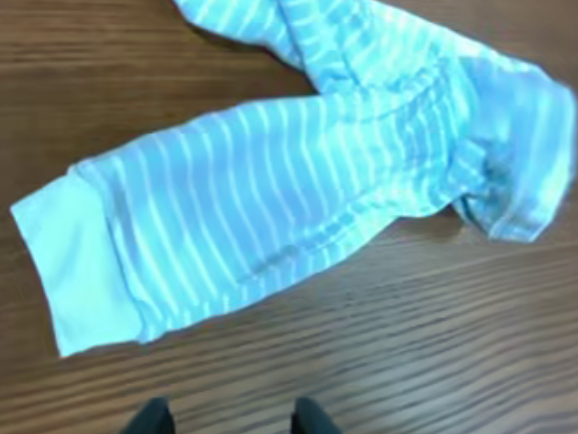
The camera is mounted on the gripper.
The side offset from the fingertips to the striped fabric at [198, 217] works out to 1.6 cm to the left.
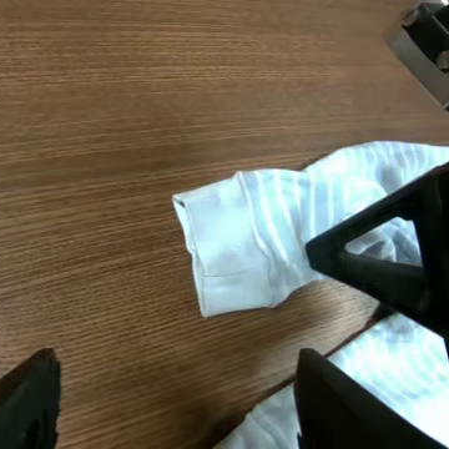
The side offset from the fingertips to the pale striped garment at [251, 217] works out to 3.7 cm to the right.
